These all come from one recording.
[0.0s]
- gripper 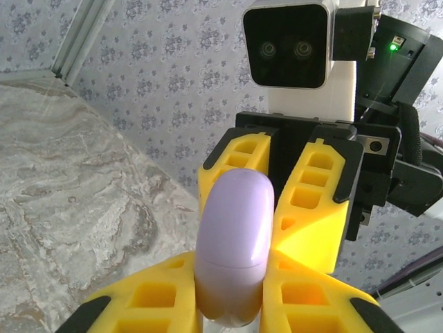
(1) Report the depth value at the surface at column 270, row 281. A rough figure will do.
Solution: about 7 centimetres
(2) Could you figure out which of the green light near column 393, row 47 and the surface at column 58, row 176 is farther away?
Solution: the surface at column 58, row 176
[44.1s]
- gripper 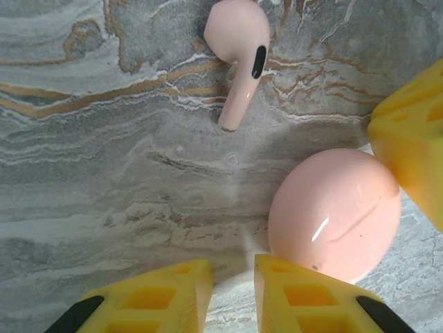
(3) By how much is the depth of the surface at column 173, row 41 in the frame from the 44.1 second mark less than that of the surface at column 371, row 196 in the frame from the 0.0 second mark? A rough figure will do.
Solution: 8 centimetres
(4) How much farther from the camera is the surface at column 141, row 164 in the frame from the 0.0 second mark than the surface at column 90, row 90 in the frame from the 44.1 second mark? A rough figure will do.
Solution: 56 centimetres
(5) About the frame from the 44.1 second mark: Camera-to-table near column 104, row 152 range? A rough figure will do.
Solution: about 7 centimetres
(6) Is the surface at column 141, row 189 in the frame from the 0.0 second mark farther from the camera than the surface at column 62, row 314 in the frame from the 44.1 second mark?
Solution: yes
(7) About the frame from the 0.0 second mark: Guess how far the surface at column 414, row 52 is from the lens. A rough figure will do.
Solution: about 19 centimetres
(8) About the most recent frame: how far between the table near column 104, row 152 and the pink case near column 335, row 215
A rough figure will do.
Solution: about 7 centimetres
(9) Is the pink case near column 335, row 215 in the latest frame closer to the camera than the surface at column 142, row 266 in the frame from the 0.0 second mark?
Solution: yes
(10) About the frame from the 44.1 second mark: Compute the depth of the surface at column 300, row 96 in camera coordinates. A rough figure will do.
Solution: about 9 centimetres
